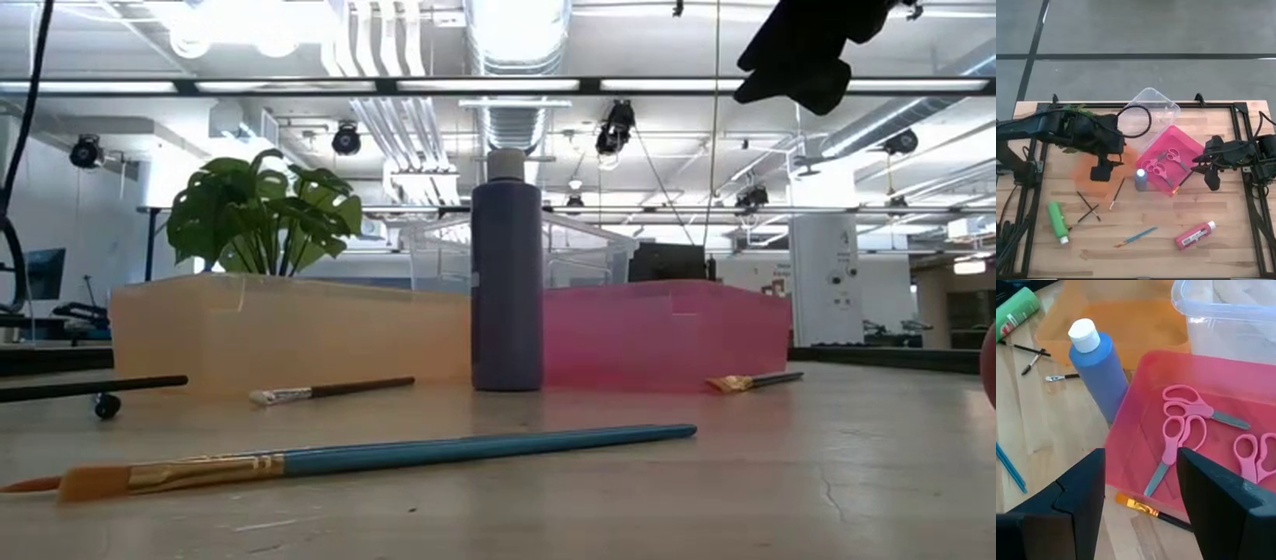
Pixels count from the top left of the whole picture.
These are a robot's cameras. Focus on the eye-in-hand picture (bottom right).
How far forward of the tool tip is the orange tray at (x=1131, y=323), along the tool axis?
A: 223 millimetres
B: 413 millimetres
C: 120 millimetres
B

Based on the hand-eye camera, up or down to aim at the orange tray at (x=1131, y=323)?
A: down
B: up
B

